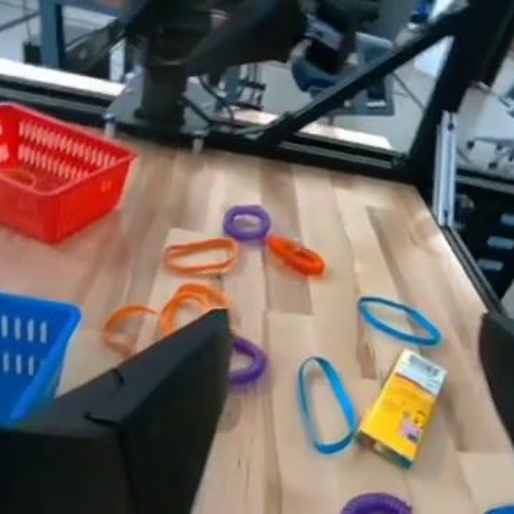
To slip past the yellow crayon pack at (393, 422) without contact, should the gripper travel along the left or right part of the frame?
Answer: left
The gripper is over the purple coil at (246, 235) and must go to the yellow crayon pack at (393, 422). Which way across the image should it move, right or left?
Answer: right
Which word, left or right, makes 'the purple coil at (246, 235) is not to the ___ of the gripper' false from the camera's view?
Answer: left
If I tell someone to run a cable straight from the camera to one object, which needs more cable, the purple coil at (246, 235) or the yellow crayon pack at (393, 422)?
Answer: the purple coil
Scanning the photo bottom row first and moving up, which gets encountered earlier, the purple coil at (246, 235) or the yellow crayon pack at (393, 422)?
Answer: the yellow crayon pack
